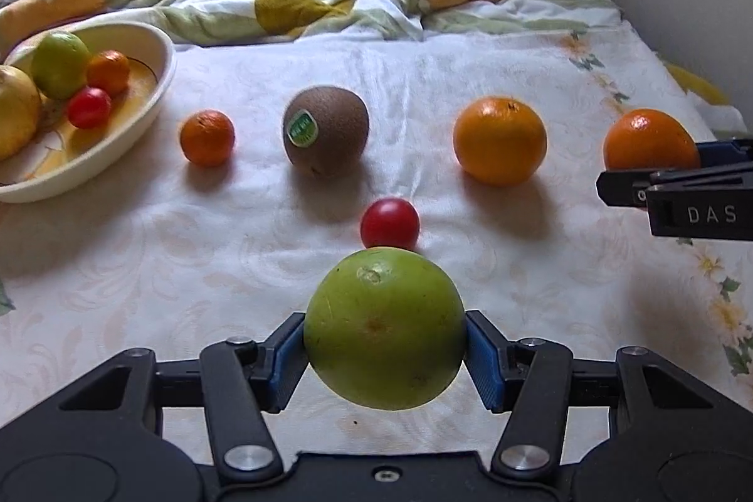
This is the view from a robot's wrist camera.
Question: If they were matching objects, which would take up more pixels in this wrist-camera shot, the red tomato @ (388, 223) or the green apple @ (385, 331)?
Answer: the green apple

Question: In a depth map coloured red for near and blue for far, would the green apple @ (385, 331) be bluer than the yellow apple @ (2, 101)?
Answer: no

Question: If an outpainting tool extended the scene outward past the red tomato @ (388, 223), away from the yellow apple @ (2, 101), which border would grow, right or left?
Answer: right

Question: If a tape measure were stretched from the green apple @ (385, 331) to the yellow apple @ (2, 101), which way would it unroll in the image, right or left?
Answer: left

